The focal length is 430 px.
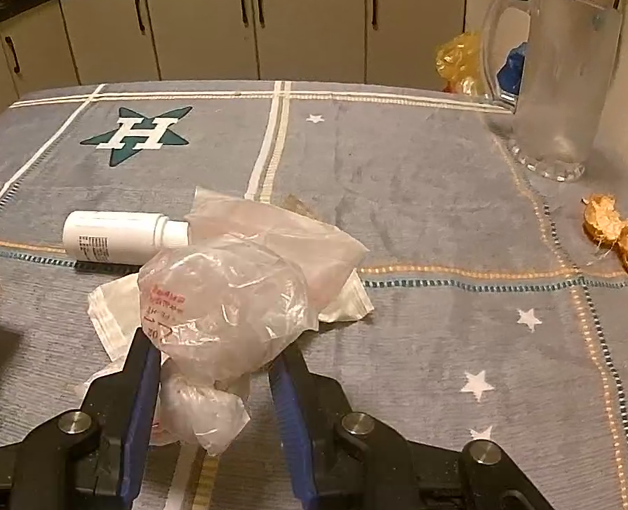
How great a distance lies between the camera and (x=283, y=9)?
121.4 cm

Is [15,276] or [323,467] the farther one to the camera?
[15,276]

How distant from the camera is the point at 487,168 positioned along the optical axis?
0.326 metres

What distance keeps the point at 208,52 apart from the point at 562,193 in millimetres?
1320

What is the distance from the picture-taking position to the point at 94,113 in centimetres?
38.2

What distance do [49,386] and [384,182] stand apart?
249 millimetres

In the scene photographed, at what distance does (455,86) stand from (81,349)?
0.745 meters

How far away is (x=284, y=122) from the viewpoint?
1.201 feet

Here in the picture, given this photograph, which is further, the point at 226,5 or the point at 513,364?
the point at 226,5

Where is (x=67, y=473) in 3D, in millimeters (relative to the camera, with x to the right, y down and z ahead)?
(-39, 38, 57)

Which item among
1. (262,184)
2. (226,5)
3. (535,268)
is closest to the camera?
(535,268)

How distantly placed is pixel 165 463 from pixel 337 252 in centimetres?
10.9

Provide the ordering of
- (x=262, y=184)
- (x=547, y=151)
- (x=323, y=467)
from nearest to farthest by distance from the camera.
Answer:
(x=323, y=467) < (x=262, y=184) < (x=547, y=151)

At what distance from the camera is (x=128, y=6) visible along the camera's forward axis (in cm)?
119.6

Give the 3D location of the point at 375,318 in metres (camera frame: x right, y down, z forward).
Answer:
(0.032, 0.032, 0.216)

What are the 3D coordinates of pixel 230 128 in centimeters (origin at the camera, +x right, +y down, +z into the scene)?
(-7.0, -10.9, 35.6)

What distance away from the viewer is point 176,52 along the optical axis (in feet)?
4.331

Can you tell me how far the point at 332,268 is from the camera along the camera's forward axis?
0.131 m

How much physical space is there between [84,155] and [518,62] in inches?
29.09

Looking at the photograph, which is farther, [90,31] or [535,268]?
[90,31]

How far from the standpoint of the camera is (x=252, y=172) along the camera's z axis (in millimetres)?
308

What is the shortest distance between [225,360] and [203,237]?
1.47 inches

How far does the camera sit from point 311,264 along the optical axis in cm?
12.6
